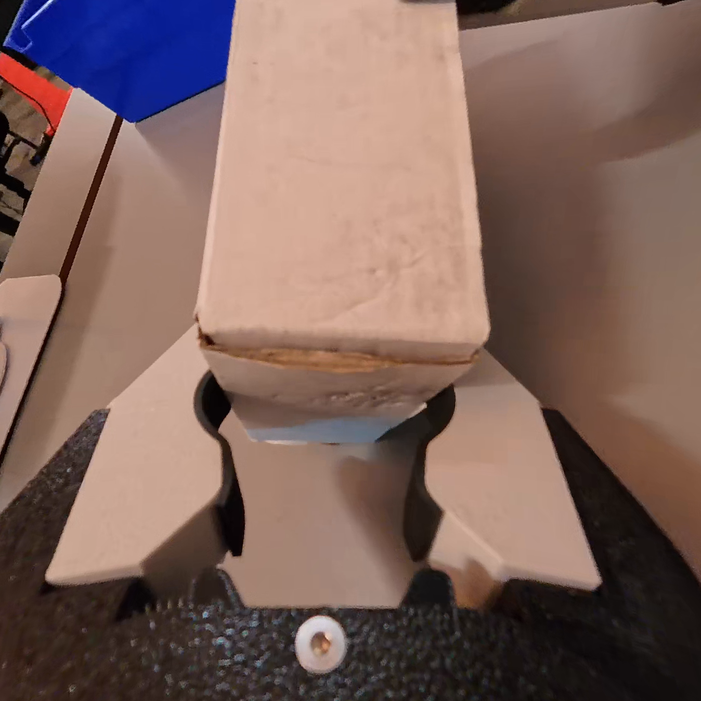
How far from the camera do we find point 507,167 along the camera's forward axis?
18.5 centimetres

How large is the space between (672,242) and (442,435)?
11.8 cm

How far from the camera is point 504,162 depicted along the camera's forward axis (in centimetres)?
18.6

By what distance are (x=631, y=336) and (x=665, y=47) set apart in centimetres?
11.6

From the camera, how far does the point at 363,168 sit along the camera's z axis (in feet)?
0.274

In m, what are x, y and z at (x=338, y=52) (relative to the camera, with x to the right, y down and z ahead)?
(-0.003, -0.065, 0.092)

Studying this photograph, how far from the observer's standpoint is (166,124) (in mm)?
362

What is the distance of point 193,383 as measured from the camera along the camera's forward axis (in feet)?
0.316

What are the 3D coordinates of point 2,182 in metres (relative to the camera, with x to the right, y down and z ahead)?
(-1.651, -0.797, 1.887)

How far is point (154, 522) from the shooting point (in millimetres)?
66

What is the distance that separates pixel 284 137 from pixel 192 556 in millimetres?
79

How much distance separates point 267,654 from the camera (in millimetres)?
48

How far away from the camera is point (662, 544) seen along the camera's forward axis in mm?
68

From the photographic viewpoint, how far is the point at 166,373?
99 mm

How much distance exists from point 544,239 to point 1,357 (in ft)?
1.474

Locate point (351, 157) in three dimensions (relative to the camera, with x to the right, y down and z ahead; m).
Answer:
(0.000, -0.039, 0.084)
